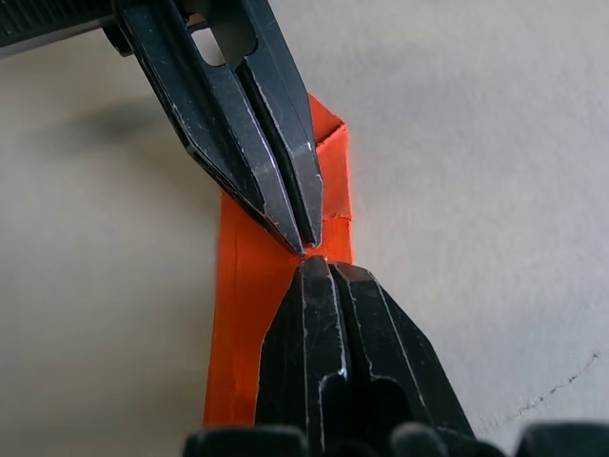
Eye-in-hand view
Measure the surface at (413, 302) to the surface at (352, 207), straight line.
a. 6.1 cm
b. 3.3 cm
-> b
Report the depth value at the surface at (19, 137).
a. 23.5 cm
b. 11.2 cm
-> b
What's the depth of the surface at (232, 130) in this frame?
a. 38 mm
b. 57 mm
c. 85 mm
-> c
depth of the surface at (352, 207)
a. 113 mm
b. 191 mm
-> a
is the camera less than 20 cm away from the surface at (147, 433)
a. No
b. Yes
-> b
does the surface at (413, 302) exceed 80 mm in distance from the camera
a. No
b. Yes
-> b
